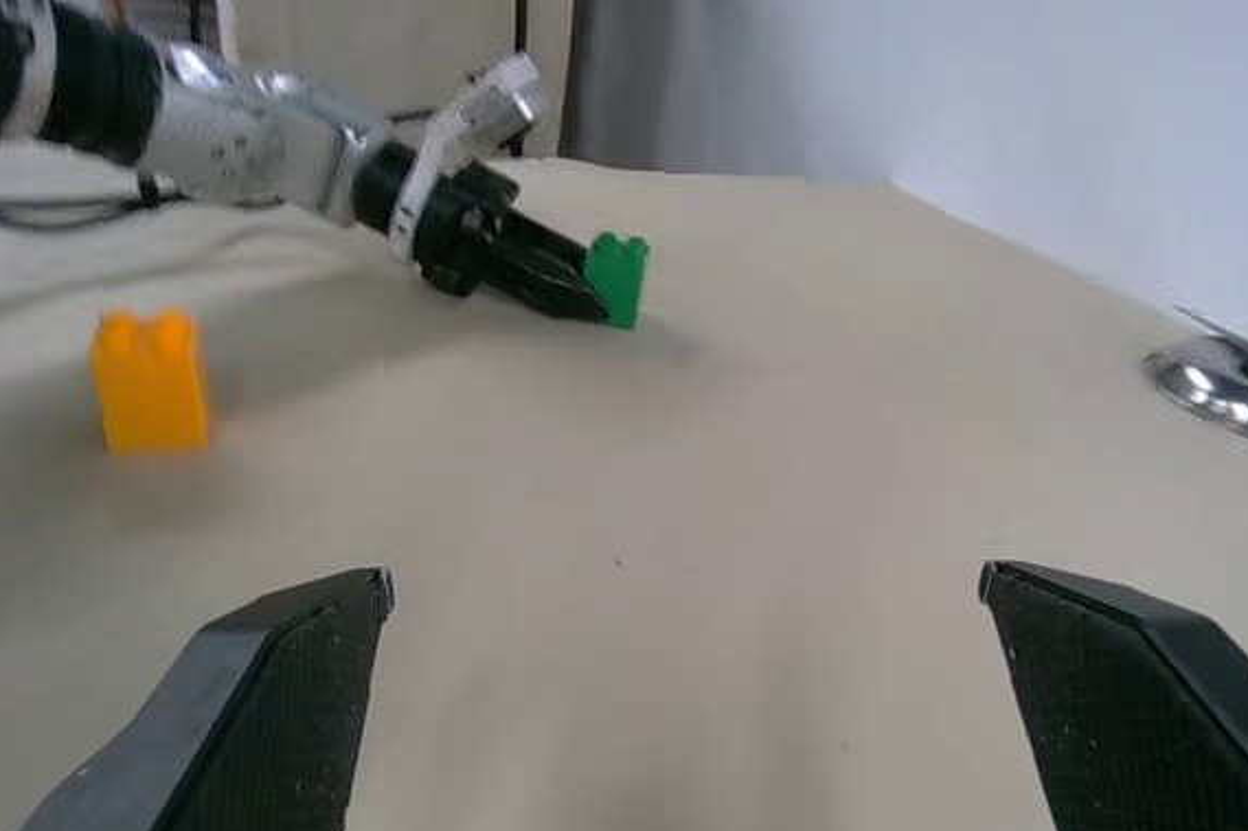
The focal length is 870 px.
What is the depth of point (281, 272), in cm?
45.7
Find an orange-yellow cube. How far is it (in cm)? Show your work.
Pixel: (150, 378)
Edges: (141, 320), (159, 451)
Size in pixels = sqrt((159 - 141)^2 + (451 - 320)^2) = 132 px
True size: about 4.6 cm
Distance from the camera = focal length * true size / size in pixels = 870 * 4.6 / 132 = 30.3 cm
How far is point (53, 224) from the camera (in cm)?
46.2
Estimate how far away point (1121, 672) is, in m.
0.076
